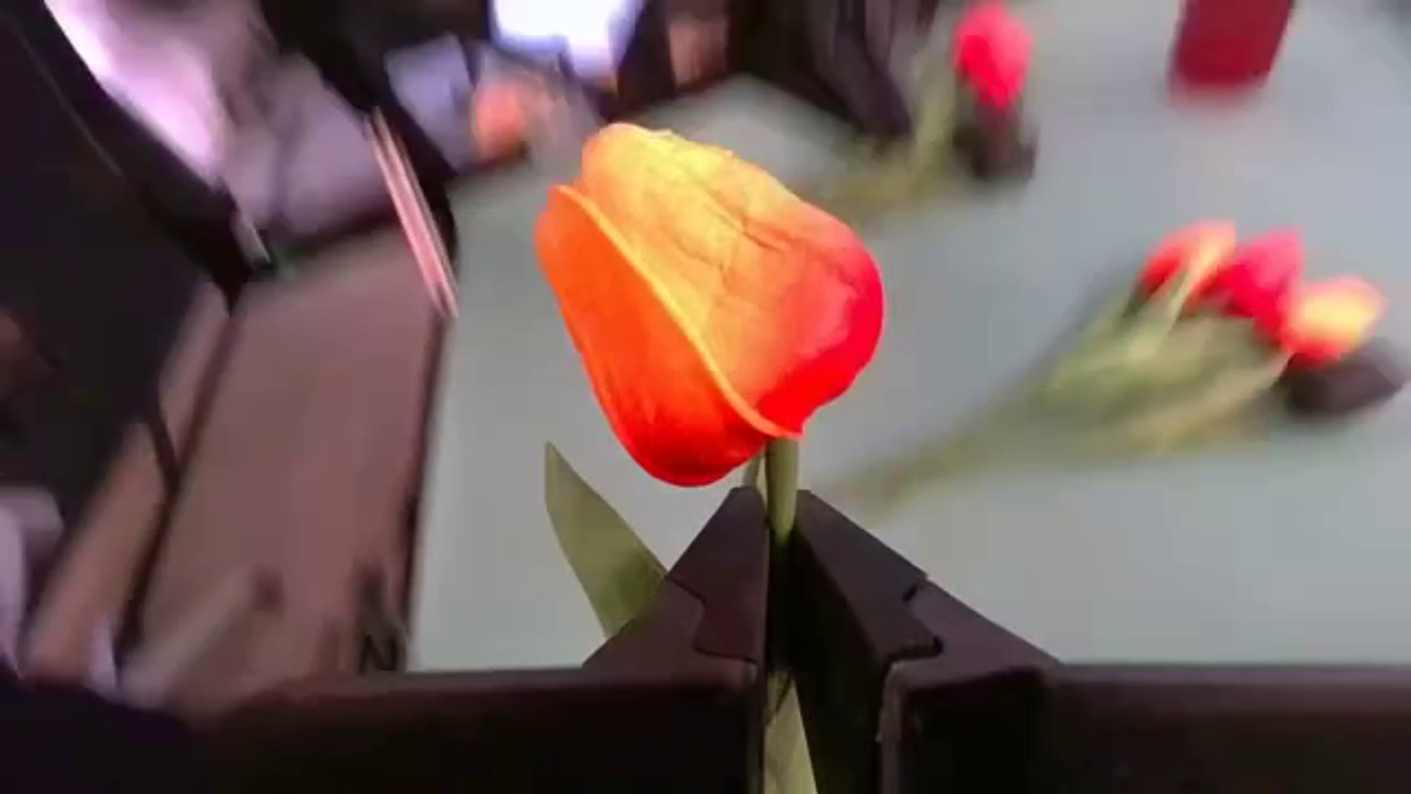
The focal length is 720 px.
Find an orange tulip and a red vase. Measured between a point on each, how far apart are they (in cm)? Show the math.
Orange tulip: at (713, 279), depth ≈ 8.7 cm
Red vase: at (1226, 69), depth ≈ 45.5 cm
Difference in the image plane ≈ 38.2 cm
Depth difference = 45.5 − 8.7 = 36.8 cm
Straight-line distance = √(difference in the image plane² + depth difference²) = √(38.2² + 36.8²) = 53.0 cm
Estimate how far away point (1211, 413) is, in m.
0.352
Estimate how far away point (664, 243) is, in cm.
8.7
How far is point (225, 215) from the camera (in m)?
0.690
